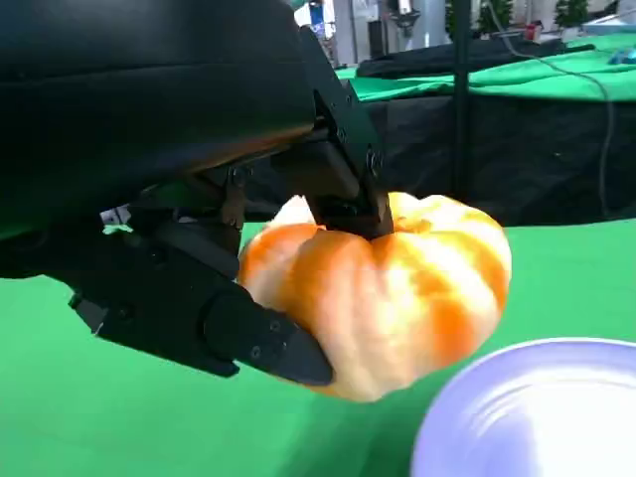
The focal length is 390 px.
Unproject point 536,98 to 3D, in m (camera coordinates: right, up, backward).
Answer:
(0.357, 0.238, -0.651)

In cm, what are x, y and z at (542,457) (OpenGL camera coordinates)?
(10.8, -10.8, -19.1)

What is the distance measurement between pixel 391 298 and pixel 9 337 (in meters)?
0.415

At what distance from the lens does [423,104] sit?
686mm

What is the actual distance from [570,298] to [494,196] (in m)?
0.461

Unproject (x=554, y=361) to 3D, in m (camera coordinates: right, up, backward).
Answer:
(0.132, -0.069, -0.221)

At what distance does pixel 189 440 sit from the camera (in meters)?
0.236

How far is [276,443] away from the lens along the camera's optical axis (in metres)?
0.226

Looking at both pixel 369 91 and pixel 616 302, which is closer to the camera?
pixel 616 302

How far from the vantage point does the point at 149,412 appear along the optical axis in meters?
0.261

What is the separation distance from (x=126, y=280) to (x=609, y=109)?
2.541 ft

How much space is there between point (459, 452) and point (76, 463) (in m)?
0.224

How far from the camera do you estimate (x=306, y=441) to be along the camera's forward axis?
22.5 cm

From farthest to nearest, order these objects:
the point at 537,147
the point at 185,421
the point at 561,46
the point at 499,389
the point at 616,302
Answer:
the point at 561,46 → the point at 537,147 → the point at 616,302 → the point at 185,421 → the point at 499,389

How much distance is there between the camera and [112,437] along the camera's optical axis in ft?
0.811

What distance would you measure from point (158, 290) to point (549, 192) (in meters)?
0.765

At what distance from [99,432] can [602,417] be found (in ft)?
0.975

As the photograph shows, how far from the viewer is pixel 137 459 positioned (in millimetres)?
231

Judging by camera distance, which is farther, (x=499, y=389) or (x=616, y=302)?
(x=616, y=302)

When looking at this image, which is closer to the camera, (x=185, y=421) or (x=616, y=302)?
(x=185, y=421)

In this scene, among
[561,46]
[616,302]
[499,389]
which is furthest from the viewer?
[561,46]

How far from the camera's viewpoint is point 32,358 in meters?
0.334

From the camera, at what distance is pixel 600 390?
0.212m
